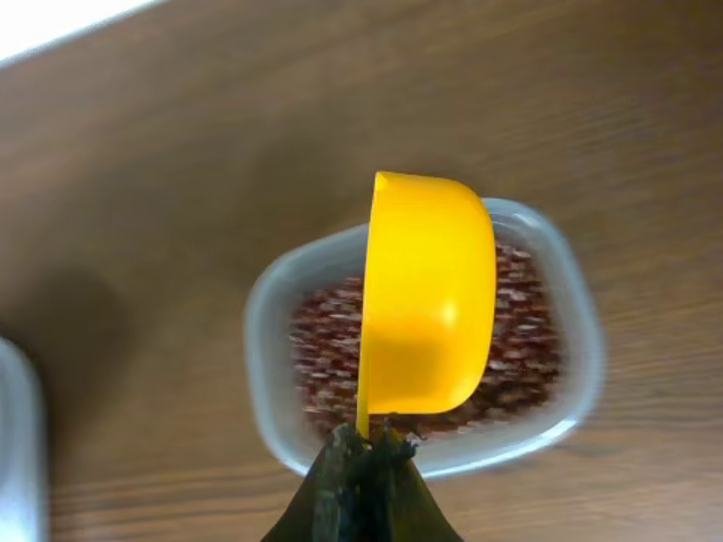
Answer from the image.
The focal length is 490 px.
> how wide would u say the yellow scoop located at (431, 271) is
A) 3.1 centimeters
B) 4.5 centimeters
A
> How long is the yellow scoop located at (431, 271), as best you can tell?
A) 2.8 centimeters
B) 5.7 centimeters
B
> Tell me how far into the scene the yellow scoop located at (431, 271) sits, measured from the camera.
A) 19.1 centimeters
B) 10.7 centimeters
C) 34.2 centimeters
B
